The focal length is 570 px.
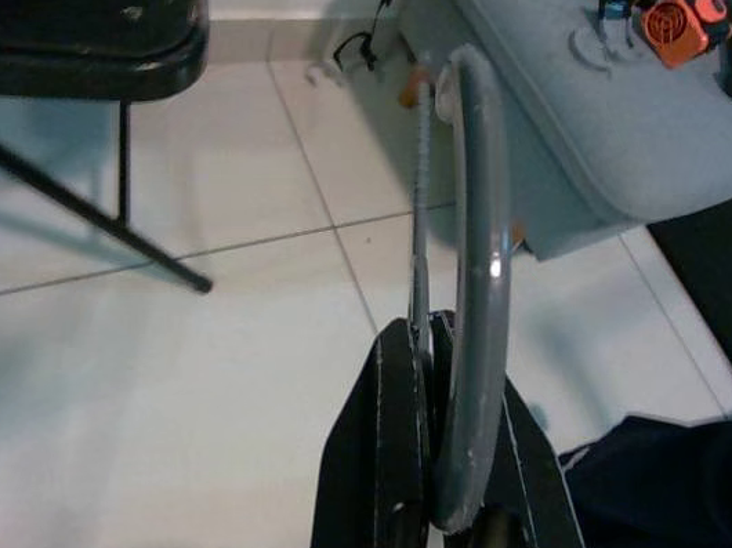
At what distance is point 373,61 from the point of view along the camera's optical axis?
3.498ft

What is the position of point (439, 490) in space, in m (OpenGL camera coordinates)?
(0.009, -0.026, -0.067)

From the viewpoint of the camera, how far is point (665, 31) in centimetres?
70.0

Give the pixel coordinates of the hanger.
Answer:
[474,341]

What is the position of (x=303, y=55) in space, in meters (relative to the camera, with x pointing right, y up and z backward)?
(-0.118, 0.411, -1.053)

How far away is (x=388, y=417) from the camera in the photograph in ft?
0.245

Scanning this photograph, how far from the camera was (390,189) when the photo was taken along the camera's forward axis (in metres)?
1.003

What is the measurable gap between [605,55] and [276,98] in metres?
0.555

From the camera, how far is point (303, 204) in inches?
36.37

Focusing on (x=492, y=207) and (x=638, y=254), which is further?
(x=638, y=254)

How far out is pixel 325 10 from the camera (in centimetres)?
95.9

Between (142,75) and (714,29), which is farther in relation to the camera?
(714,29)

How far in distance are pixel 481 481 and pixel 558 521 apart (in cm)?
1.1

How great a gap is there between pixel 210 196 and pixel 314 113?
0.268 metres

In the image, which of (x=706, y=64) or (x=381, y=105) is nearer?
(x=706, y=64)

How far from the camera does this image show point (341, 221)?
3.069ft

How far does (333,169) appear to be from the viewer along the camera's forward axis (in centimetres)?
97.7

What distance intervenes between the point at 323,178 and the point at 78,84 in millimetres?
576
